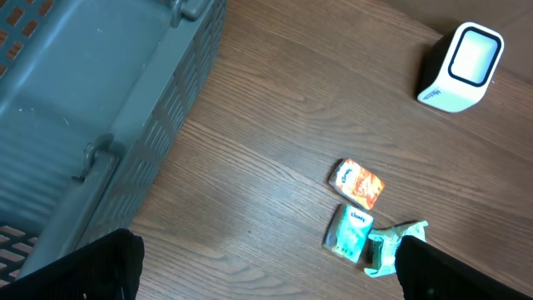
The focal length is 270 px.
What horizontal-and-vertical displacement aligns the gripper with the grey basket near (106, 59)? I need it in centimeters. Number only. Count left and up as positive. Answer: (23.7, 1.9)
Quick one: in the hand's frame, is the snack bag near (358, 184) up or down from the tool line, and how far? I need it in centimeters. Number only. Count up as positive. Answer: -16.0
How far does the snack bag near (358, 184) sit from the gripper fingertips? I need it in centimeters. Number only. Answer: 35.6
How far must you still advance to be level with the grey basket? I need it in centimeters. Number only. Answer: 34.1
